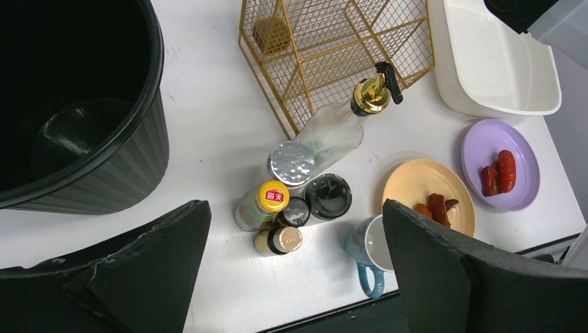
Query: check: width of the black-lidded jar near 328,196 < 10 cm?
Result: Yep.
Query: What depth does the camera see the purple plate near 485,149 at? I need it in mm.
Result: Roughly 632 mm from the viewpoint.
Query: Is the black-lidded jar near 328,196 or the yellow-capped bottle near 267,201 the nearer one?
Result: Should be the yellow-capped bottle.
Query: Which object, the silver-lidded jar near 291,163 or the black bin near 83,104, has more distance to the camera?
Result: That's the black bin.
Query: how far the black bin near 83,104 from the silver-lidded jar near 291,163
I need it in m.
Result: It's about 0.340 m.
